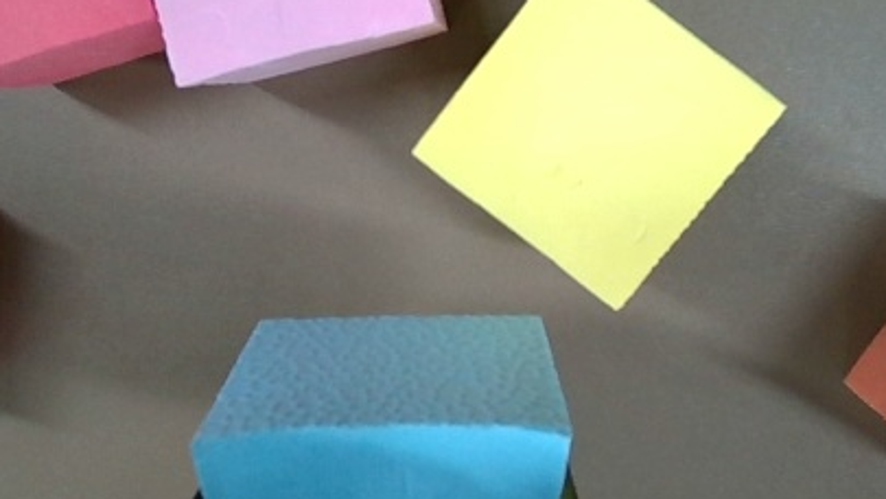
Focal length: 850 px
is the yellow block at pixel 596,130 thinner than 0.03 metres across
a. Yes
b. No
b
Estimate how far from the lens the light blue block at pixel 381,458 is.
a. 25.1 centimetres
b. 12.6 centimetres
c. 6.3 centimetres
b
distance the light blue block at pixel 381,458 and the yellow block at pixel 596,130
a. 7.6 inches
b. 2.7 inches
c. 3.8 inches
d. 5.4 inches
c
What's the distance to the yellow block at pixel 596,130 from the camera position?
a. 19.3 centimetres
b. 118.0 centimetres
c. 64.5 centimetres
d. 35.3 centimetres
a
